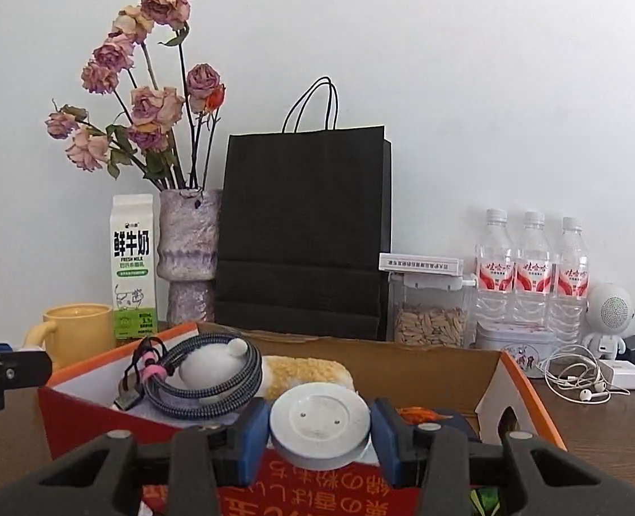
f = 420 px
**What distance is the red-and-orange cardboard box near (319, 482) from the camera at? (in inches) Digits only.**
6.9

**which one closer to camera, the round white plastic disc near (320, 424) or pixel (475, 412)?**
round white plastic disc near (320, 424)

**What's the range from the camera to pixel (591, 336)? (in inches) Digits only.**
21.7

